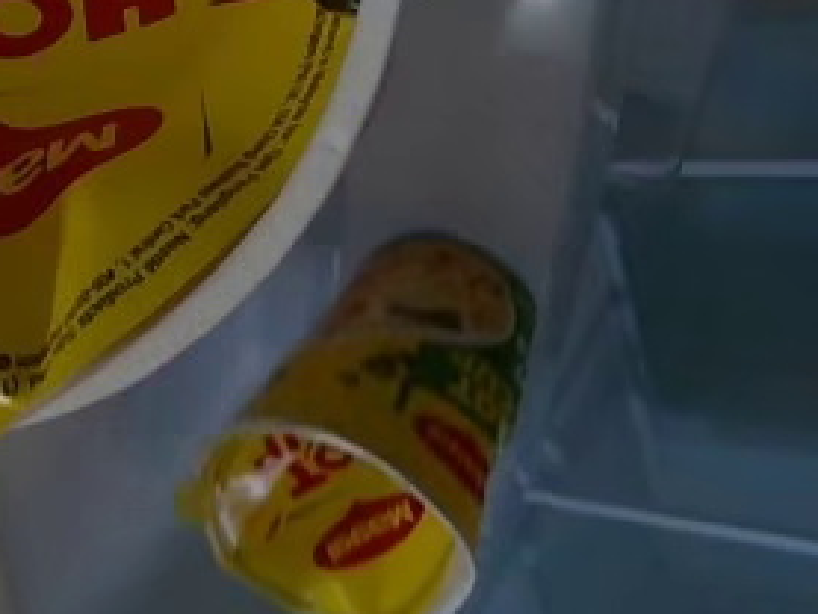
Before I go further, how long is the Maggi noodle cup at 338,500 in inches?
4.8
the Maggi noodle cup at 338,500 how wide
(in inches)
2.8
